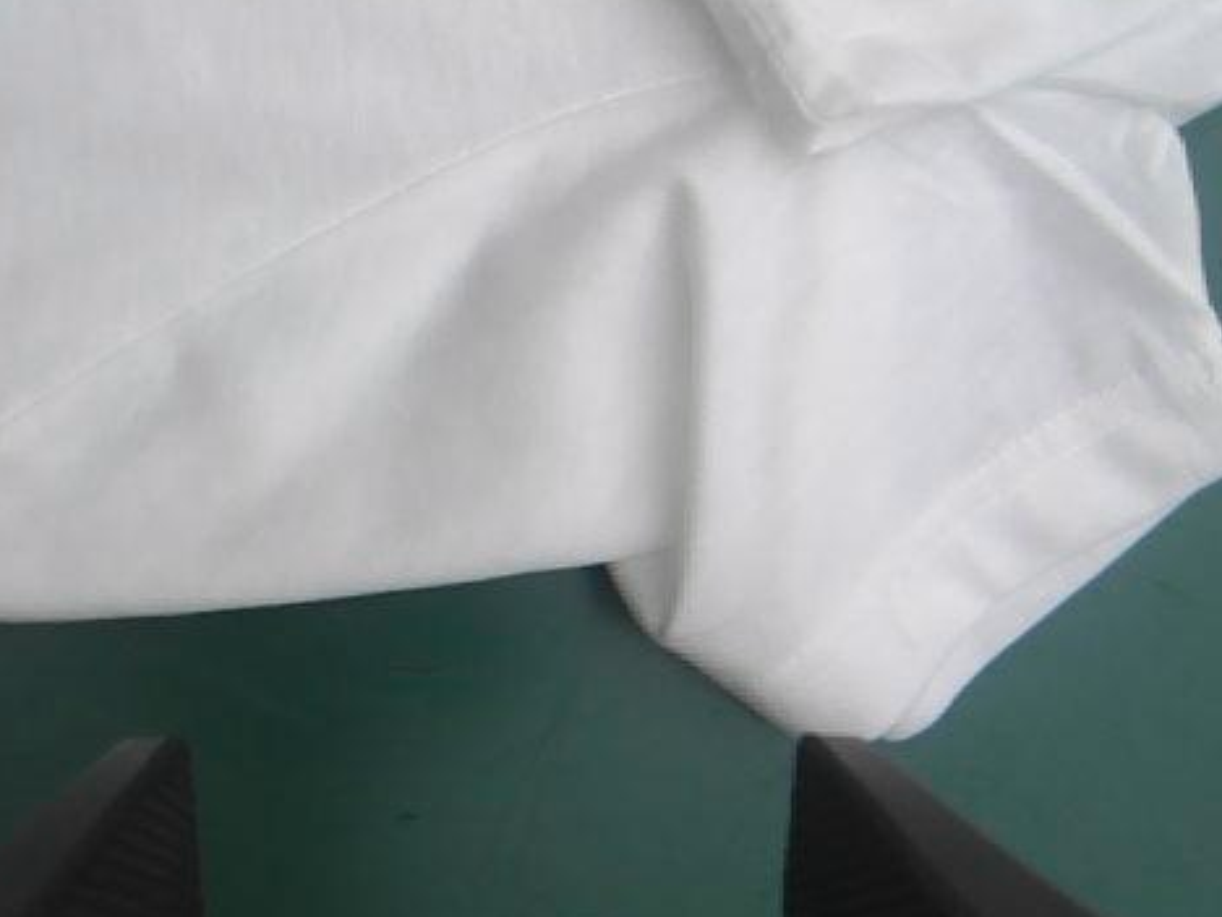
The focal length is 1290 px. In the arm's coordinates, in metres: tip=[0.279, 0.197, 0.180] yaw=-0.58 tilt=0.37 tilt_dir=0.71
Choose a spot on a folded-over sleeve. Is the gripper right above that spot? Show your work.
Folded-over sleeve: at (865, 27)
Spot straight below the gripper: (413, 673)
Error right in the image ≈ 0.070 m
Error up in the image ≈ 0.107 m
Image right, in the arm's axes = (cos(yaw), sin(yaw)) = (cos(-0.58), sin(-0.58)) = (0.836, -0.548)
Image up, in the arm's axes = (-sin(yaw), cos(yaw)) = (0.548, 0.836)
Move = error right · image right + error up · image up = 0.070 · (0.836, -0.548) + 0.107 · (0.548, 0.836) = (0.117, 0.051) m
Goal = tip + move = (0.279, 0.197) + (0.117, 0.051) = (0.396, 0.248) m
Length of the move = √(0.117² + 0.051²) = 0.128 m
Lined up (within 0.02 m)? 0.128 ≥ 0.02, so no
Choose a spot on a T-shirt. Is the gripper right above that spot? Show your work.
T-shirt: at (155, 265)
Spot straight below the gripper: (413, 673)
Error right in the image ≈ -0.043 m
Error up in the image ≈ 0.066 m
Image right, in the arm's axes = (cos(yaw), sin(yaw)) = (cos(-0.58), sin(-0.58)) = (0.836, -0.548)
Image up, in the arm's axes = (-sin(yaw), cos(yaw)) = (0.548, 0.836)
Move = error right · image right + error up · image up = -0.043 · (0.836, -0.548) + 0.066 · (0.548, 0.836) = (0.000, 0.079) m
Goal = tip + move = (0.279, 0.197) + (0.000, 0.079) = (0.279, 0.276) m
Length of the move = √(0.000² + 0.079²) = 0.079 m
Lined up (within 0.02 m)? 0.079 ≥ 0.02, so no
